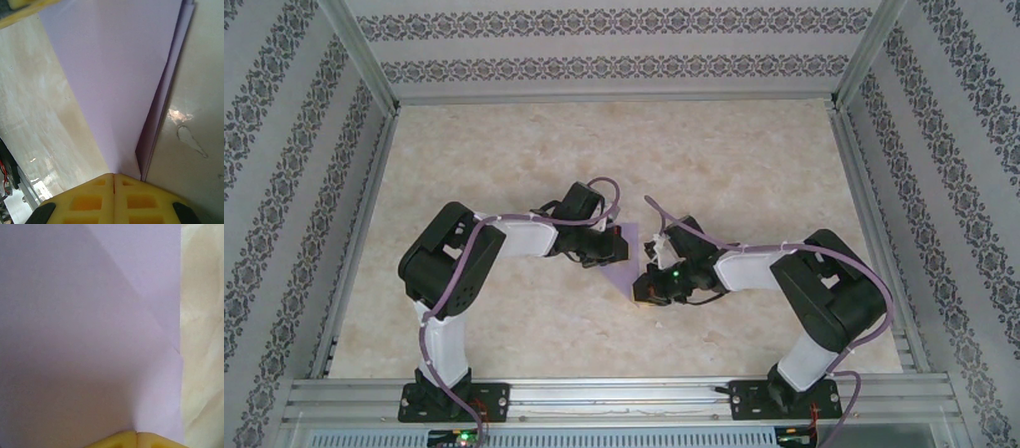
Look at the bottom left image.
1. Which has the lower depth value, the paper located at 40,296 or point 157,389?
The paper located at 40,296.
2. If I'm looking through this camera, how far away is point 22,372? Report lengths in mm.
~68 mm.
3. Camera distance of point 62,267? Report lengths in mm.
~68 mm.
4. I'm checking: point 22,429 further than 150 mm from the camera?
No.
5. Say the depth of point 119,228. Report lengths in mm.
~75 mm.
